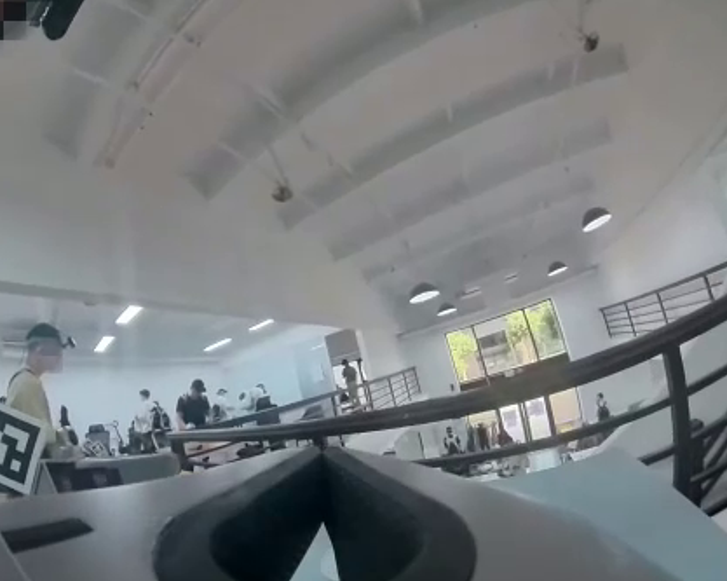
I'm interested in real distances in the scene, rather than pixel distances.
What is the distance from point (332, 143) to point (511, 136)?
2628mm

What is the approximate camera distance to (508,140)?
3524 millimetres

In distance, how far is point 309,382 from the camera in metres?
5.90

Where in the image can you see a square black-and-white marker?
[7,451]

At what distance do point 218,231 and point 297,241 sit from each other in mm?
1629

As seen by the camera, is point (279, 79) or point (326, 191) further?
point (326, 191)

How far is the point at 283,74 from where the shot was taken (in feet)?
6.45

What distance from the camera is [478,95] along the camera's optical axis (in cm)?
277.7

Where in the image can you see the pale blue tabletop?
(618, 513)

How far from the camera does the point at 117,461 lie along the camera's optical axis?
15.3 centimetres

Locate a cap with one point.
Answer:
(42, 334)

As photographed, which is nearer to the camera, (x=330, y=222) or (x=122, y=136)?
(x=122, y=136)

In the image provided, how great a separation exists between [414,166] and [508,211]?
8.998ft

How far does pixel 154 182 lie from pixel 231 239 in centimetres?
111.4

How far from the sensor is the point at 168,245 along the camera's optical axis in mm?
2169

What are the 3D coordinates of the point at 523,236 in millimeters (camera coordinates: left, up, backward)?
(-3899, 1353, -6054)

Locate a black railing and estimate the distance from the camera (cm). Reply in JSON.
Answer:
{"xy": [548, 381], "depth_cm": 75.3}

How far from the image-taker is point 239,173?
2598 millimetres

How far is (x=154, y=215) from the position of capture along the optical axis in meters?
2.09

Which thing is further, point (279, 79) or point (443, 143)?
point (443, 143)

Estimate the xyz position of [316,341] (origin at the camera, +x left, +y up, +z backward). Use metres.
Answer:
(1.109, -1.201, -6.101)
